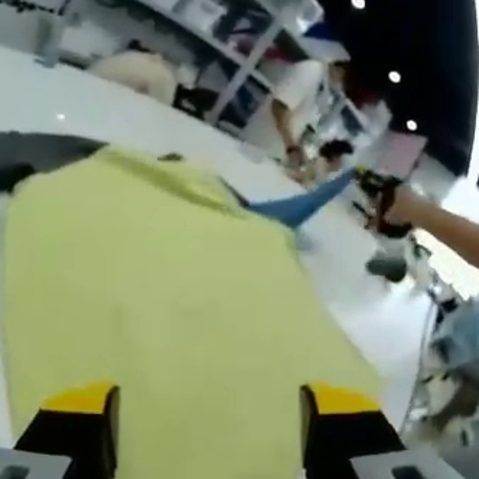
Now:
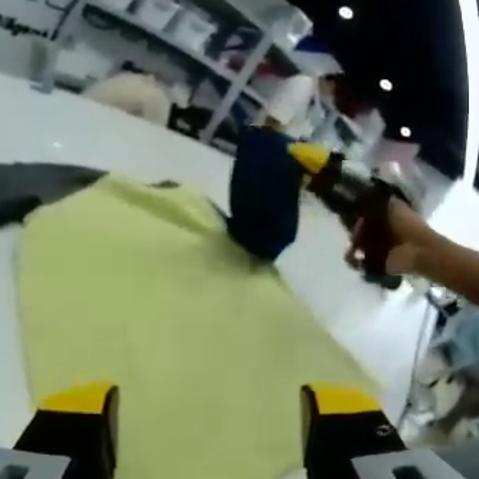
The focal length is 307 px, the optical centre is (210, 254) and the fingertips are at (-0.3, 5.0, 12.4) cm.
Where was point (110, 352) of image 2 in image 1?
[104, 339]
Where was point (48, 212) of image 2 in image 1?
[41, 181]
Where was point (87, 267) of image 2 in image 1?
[82, 241]
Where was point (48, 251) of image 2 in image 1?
[39, 223]
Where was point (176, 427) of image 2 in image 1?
[178, 428]
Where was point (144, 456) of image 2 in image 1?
[144, 459]
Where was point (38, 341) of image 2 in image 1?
[24, 322]
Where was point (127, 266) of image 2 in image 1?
[126, 241]
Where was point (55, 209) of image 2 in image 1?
[50, 178]
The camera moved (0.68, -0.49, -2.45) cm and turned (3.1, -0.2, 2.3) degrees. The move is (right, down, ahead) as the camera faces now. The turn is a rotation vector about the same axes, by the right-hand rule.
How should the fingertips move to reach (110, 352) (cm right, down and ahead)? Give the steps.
Match in image 1: (104, 339)
Lens distortion: too large to triangulate
Depth by eye ≈ 19.1 cm
Right of the camera ≈ -6.7 cm
Down from the camera ≈ 6.6 cm
Offset = (right, down, depth) - fingertips = (-6.7, 6.6, 19.1) - (-0.3, 5.0, 12.4) = (-6.4, 1.6, 6.7) cm
Between the fingers? no
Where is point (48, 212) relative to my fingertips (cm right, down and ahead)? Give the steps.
Match in image 1: (41, 181)
Lens distortion: too large to triangulate
Depth by eye ≈ 26.4 cm
Right of the camera ≈ -15.6 cm
Down from the camera ≈ -4.0 cm
Offset = (right, down, depth) - fingertips = (-15.6, -4.0, 26.4) - (-0.3, 5.0, 12.4) = (-15.3, -9.0, 14.0) cm
Between the fingers? no
